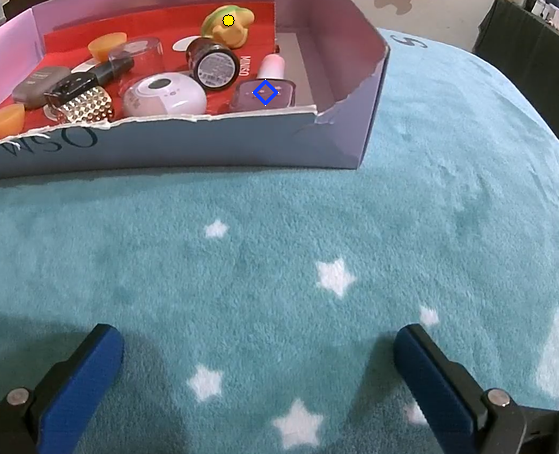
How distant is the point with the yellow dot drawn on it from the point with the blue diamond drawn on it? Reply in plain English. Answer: 10.1 centimeters or so.
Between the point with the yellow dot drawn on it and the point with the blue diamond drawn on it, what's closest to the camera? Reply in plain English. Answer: The point with the blue diamond drawn on it is closer.
